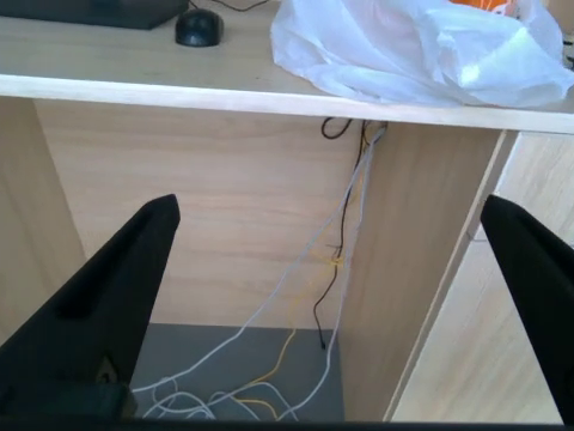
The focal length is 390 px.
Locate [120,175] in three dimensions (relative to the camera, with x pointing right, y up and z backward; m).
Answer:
(-0.380, 0.090, -0.888)

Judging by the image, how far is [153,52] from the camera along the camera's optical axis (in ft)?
1.33

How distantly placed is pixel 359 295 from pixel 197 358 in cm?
52.1

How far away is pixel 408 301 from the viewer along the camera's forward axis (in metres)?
0.59

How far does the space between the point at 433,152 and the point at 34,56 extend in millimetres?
467

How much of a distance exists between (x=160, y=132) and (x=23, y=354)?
0.81m

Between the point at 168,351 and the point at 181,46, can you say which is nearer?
the point at 181,46

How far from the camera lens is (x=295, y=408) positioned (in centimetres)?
101.8

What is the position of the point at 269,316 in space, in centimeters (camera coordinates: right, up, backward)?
(-5.5, -30.6, -116.5)

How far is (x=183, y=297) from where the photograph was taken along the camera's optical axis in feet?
3.72

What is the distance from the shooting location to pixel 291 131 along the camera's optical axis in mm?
809

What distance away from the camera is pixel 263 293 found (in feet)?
3.66

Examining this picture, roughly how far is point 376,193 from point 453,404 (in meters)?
0.42

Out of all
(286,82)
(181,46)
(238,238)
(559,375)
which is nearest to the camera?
(559,375)

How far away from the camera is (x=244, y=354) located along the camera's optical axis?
3.644ft

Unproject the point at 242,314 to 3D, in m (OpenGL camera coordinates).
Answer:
(-0.139, -0.300, -1.174)

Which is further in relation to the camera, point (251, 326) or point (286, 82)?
point (251, 326)

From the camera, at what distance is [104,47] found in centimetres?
41.2

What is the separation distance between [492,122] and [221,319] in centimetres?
101.2

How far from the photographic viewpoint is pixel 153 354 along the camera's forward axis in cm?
110.6

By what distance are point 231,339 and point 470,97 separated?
1002 millimetres

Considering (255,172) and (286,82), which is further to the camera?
(255,172)

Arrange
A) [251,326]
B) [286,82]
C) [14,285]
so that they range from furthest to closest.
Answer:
[251,326] > [14,285] > [286,82]
